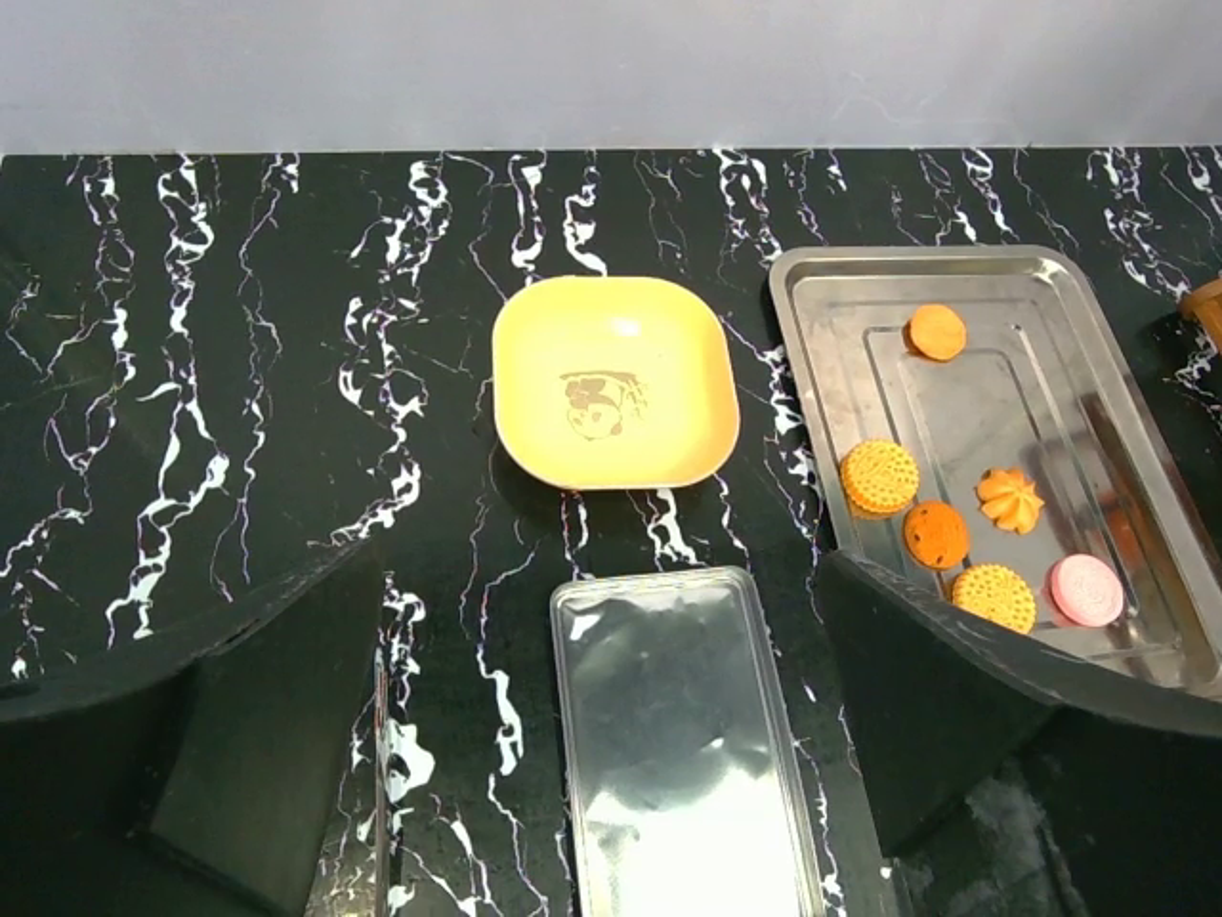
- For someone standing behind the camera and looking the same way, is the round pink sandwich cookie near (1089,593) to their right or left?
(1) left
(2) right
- (2)
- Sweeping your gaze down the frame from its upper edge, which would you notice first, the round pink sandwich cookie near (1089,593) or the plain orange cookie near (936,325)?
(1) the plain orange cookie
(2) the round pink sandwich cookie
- (1)
